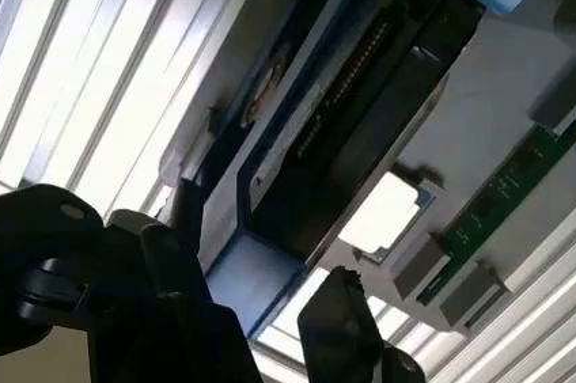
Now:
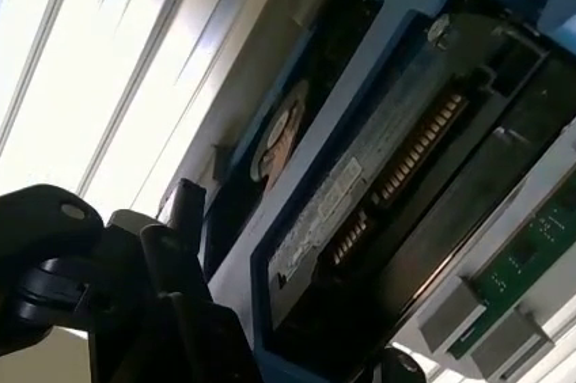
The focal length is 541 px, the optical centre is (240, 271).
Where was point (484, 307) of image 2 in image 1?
[448, 257]
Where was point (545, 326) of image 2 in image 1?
[507, 281]
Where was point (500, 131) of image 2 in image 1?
[416, 49]
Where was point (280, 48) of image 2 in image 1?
[269, 19]
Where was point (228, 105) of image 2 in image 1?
[223, 70]
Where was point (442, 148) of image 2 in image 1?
[376, 62]
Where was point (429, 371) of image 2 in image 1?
[404, 324]
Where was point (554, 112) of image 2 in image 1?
[456, 33]
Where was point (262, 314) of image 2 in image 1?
[245, 207]
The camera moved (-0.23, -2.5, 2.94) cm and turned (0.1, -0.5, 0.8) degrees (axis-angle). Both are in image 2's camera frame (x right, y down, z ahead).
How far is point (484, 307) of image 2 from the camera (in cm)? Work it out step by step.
In image 1: (448, 257)
Lens distortion: small
With the camera's turn undone = (448, 257) rotated by (-0.1, 0.5, -0.8) degrees = (453, 255)
Parallax in y = 255 - 307 = -52 px
Pixels from centre = 255 - 271 = -16 px
Depth = (focal length × move down - pixels from centre × move ahead) / parallax = (541 × (-2.5) - (-16) × 2.94) / (-52) = (-1352.5 - (-47.04)) / (-52) = -1305.46 / (-52) = 25.1 cm
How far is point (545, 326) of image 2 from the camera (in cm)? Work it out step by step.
In image 1: (507, 281)
Lens distortion: small
With the camera's turn undone = (507, 281) rotated by (-0.1, 0.5, -0.8) degrees = (513, 278)
Parallax in y = 278 - 326 = -48 px
Pixels from centre = 278 - 271 = 7 px
Depth = (focal length × move down - pixels from centre × move ahead) / parallax = (541 × (-2.5) - 7 × 2.94) / (-48) = (-1352.5 - 20.58) / (-48) = -1373.08 / (-48) = 28.6 cm
